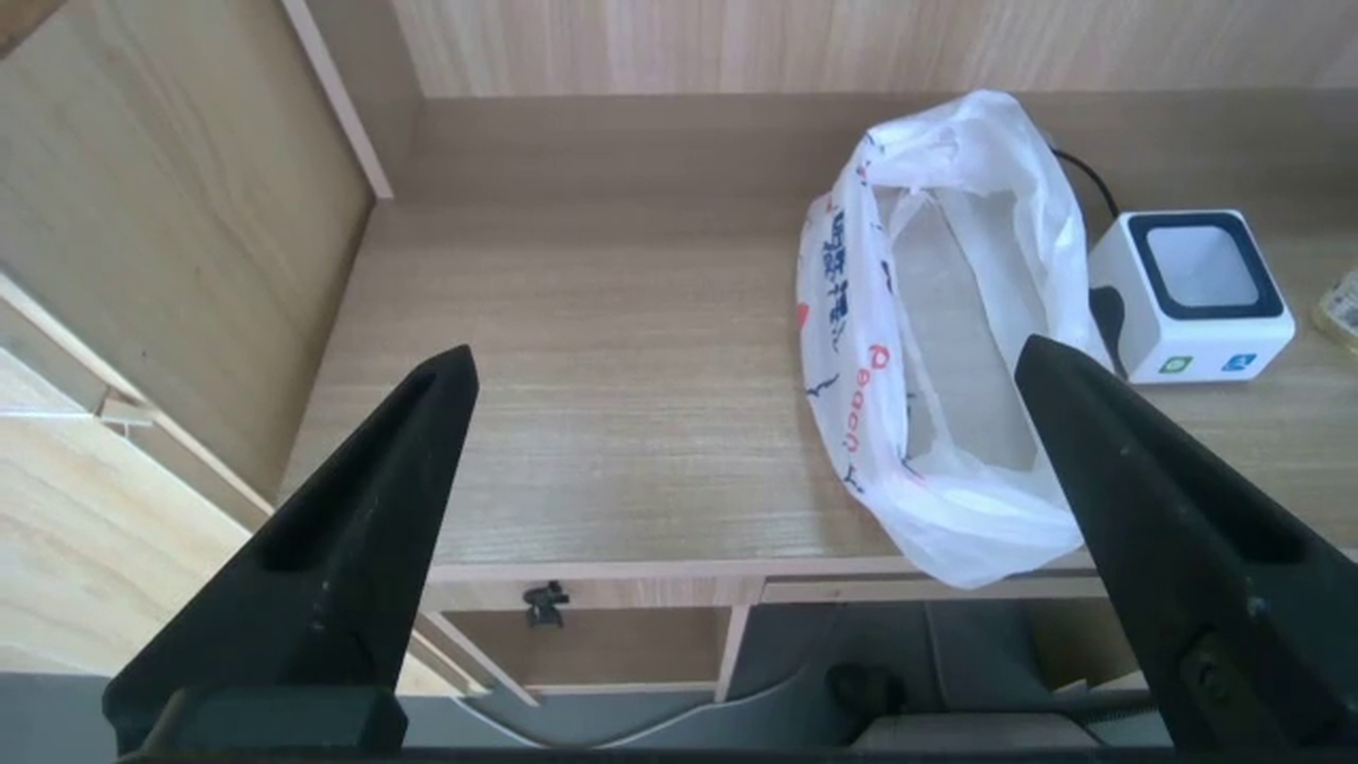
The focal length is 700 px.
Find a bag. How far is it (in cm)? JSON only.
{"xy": [945, 226], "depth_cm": 57.9}
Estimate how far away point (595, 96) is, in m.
0.69
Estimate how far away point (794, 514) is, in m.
0.45
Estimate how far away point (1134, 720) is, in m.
1.05
